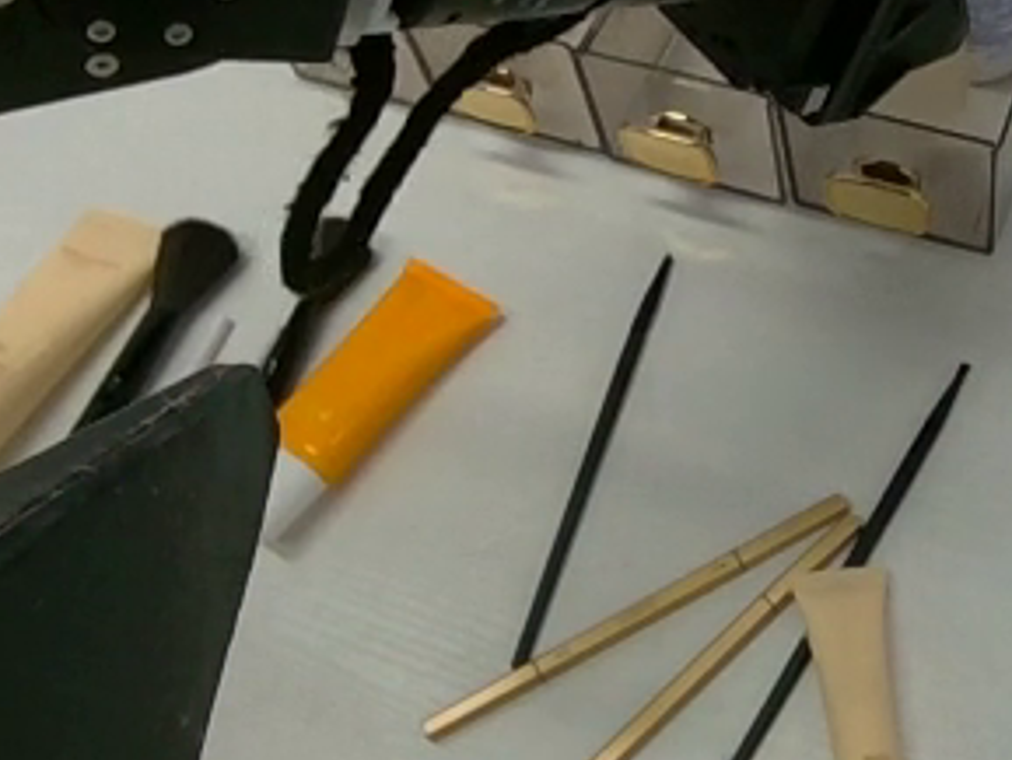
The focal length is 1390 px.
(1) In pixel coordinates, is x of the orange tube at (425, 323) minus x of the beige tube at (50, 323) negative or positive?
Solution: positive
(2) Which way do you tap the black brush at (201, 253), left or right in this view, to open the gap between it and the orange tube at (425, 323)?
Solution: left
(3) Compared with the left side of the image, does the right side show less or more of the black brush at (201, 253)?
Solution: less
